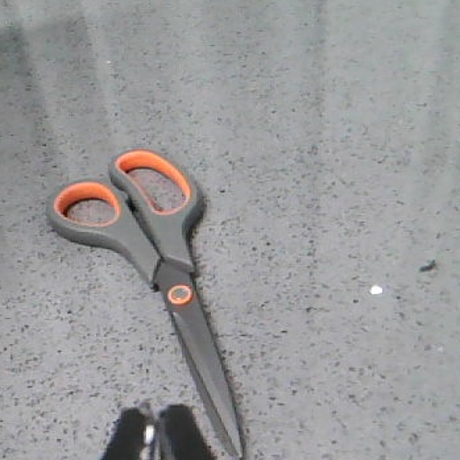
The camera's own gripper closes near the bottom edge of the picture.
I need the approach-axis distance from the fingertips to the scissors located at (148, 232). 217 mm
